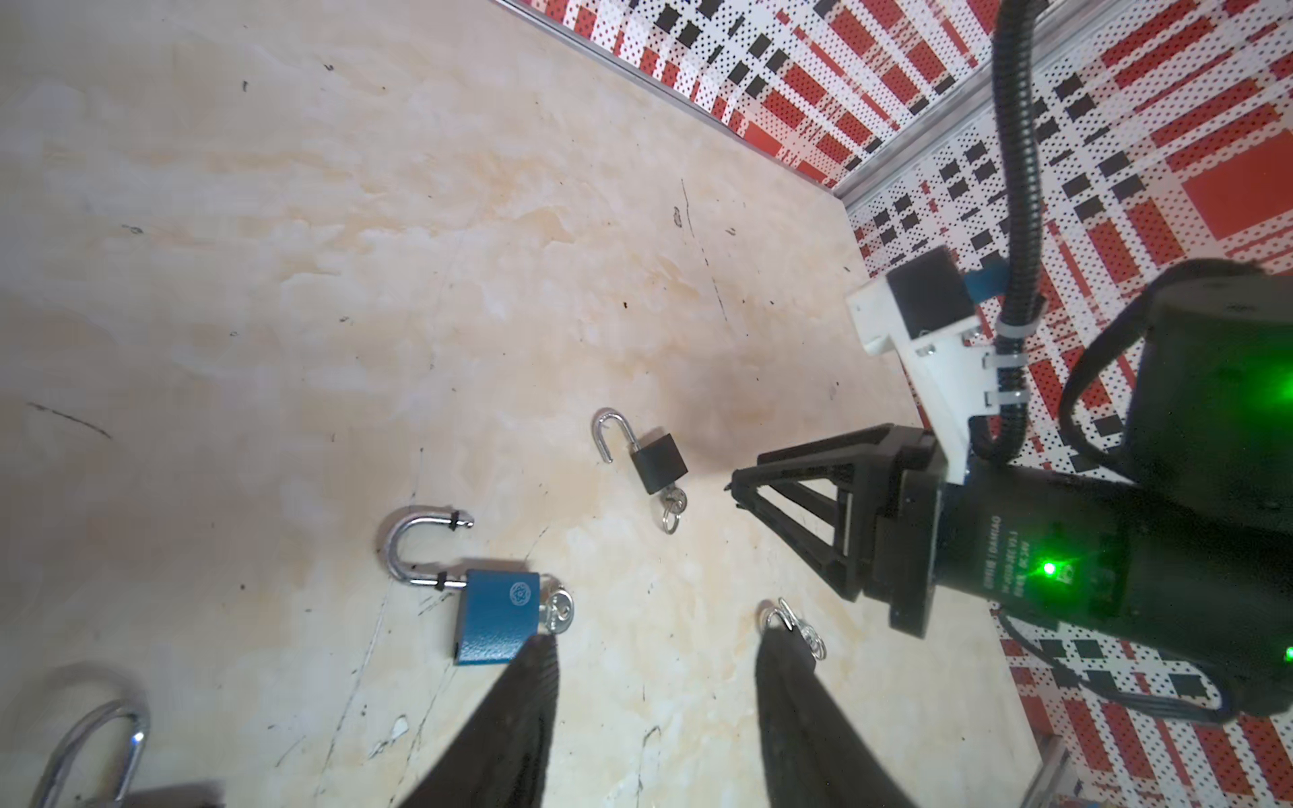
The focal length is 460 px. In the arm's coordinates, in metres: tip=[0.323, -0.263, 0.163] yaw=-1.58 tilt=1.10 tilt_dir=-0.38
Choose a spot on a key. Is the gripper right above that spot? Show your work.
Key: pixel (555, 613)
Spot straight below the gripper: (460, 671)
Error right in the image ≈ 0.042 m
Error up in the image ≈ 0.024 m
Image right, in the arm's axes = (cos(yaw), sin(yaw)) = (cos(-1.58), sin(-1.58)) = (-0.009, -1.000)
Image up, in the arm's axes = (-sin(yaw), cos(yaw)) = (1.000, -0.009)
Move = error right × image right + error up × image up = 0.042 × (-0.009, -1.000) + 0.024 × (1.000, -0.009) = (0.024, -0.042) m
New position = tip + move = (0.323, -0.263) + (0.024, -0.042) = (0.347, -0.305) m
Length of the move = √(0.024² + (-0.042)²) = 0.048 m
Lined up (within 0.02 m)? 0.048 ≥ 0.02, so no
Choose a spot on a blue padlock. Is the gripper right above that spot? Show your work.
Blue padlock: pixel (495, 615)
Spot straight below the gripper: (460, 671)
Error right in the image ≈ 0.009 m
Error up in the image ≈ 0.021 m
Image right, in the arm's axes = (cos(yaw), sin(yaw)) = (cos(-1.58), sin(-1.58)) = (-0.009, -1.000)
Image up, in the arm's axes = (-sin(yaw), cos(yaw)) = (1.000, -0.009)
Move = error right × image right + error up × image up = 0.009 × (-0.009, -1.000) + 0.021 × (1.000, -0.009) = (0.021, -0.009) m
New position = tip + move = (0.323, -0.263) + (0.021, -0.009) = (0.344, -0.272) m
Length of the move = √(0.021² + (-0.009)²) = 0.023 m
Lined up (within 0.02 m)? 0.023 ≥ 0.02, so no
